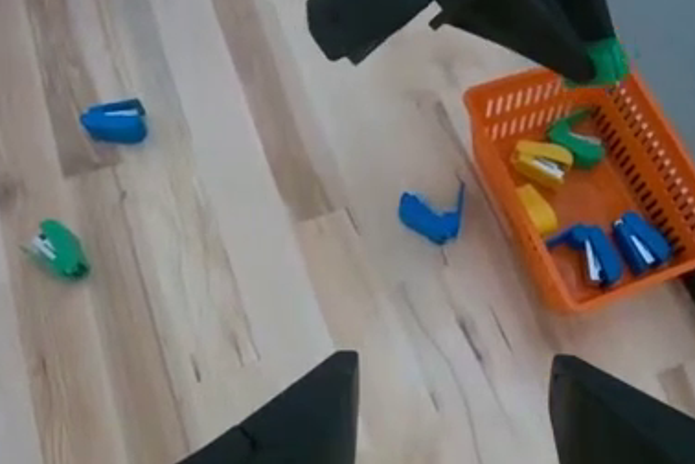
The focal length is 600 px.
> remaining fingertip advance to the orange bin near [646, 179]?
29.1 centimetres
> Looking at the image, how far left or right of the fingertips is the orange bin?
right 15.0 centimetres
